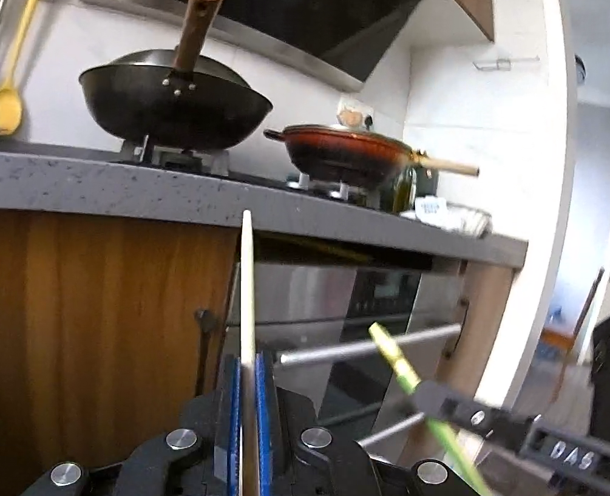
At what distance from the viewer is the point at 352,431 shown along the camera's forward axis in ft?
2.213

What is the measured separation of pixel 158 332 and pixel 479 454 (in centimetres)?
129.1

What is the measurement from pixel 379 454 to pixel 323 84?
1107 mm

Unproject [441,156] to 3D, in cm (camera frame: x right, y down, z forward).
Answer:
(53.3, -35.2, 135.2)

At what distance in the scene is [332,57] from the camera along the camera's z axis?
1.058 meters

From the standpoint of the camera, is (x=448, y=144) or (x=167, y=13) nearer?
(x=167, y=13)

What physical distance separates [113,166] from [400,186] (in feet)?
3.385

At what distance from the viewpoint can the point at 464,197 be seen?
1276 mm

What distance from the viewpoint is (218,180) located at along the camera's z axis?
343 millimetres

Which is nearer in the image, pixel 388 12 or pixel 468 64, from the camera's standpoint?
pixel 388 12

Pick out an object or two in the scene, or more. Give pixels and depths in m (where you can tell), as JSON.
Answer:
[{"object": "yellow-green utensil", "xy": [393, 353]}, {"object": "black wok", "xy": [178, 107], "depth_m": 0.515}, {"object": "pale wooden chopstick", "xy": [249, 298]}]

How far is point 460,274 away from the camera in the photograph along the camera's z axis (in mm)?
818

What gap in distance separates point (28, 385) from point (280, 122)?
3.245 ft

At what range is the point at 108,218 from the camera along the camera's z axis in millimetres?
307

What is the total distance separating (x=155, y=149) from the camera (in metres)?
0.613

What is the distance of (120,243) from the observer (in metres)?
0.319

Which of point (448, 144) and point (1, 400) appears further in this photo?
point (448, 144)

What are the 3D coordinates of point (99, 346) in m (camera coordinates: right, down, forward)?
(-0.202, 0.097, 0.322)
